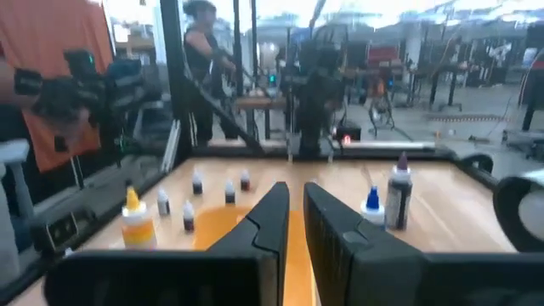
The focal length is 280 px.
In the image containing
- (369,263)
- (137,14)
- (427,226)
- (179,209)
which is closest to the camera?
(369,263)

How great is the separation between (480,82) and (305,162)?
4.467 metres

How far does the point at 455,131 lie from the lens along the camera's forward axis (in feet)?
13.343

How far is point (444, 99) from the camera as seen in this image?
4043 millimetres

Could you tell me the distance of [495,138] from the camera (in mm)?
3936

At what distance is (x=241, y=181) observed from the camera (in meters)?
0.588

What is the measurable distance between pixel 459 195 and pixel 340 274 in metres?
0.593

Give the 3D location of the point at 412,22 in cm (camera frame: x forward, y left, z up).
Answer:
(375.8, -194.0, 177.1)

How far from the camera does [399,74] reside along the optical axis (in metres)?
3.913

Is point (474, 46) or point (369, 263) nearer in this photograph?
point (369, 263)

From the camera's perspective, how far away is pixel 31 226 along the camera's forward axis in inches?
14.67

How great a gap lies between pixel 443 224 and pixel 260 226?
0.482 m

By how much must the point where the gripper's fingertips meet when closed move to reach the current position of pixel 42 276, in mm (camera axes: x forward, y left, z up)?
(248, 307, -144)

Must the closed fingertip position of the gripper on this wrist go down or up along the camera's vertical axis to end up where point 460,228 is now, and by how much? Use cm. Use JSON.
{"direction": "down", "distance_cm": 10.3}

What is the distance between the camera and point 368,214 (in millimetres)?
310

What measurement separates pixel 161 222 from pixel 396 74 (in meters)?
4.147

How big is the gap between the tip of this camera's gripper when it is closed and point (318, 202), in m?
0.022

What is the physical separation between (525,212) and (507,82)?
4871mm

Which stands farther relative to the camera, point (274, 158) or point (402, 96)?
point (402, 96)

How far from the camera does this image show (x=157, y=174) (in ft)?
2.225

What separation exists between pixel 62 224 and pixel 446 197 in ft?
2.158

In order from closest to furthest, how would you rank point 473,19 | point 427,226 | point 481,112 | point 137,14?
point 427,226, point 137,14, point 473,19, point 481,112

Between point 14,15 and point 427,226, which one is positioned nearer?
point 427,226

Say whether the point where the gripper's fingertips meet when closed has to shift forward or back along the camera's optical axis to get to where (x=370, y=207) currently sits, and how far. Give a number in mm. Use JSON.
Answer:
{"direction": "forward", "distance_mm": 204}

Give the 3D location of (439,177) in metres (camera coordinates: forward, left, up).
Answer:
(0.633, -0.389, -0.058)

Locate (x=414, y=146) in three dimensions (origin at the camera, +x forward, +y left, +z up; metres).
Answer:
(0.802, -0.417, 0.016)

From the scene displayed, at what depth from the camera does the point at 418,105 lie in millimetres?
4047
